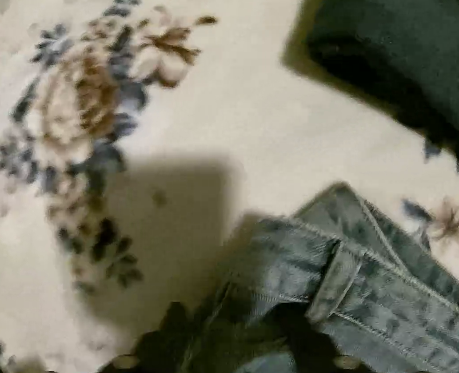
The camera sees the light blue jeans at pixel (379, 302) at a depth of 11.0cm.
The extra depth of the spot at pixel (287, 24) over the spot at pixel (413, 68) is 5.6cm.
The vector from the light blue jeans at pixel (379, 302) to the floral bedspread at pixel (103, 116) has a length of 20.8cm.
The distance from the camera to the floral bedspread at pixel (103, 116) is 18.0cm.
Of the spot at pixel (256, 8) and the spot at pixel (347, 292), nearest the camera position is the spot at pixel (347, 292).
